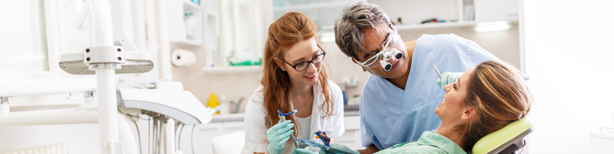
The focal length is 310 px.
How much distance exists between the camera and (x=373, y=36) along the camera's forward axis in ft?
3.47

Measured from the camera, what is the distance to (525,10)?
89.2 inches

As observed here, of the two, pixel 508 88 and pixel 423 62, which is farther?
pixel 423 62

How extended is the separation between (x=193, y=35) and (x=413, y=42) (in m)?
2.36

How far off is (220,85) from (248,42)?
538mm

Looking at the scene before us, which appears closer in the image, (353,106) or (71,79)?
(71,79)

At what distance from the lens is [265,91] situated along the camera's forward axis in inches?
53.2

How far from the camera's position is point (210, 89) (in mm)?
3201

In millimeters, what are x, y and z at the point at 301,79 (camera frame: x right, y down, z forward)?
(-21, 12, 1276)

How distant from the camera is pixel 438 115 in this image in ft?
3.28

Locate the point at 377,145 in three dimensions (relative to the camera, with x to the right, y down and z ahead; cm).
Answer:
(32, 31, 138)

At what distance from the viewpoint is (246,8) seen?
3.13 metres

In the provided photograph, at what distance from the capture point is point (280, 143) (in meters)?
1.11

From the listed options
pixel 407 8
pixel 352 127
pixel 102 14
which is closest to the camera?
pixel 102 14

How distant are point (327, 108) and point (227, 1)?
2.14 meters

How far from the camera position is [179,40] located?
2805 millimetres

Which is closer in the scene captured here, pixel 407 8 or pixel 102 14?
pixel 102 14

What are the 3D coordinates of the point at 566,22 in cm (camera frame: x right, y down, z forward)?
(177, -37, 209)

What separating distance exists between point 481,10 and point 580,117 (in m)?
1.04

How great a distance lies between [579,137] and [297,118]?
78.2 inches

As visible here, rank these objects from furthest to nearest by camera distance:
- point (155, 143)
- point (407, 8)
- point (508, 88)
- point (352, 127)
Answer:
point (407, 8), point (352, 127), point (155, 143), point (508, 88)

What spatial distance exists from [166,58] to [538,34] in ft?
9.90

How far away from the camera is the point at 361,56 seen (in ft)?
3.58
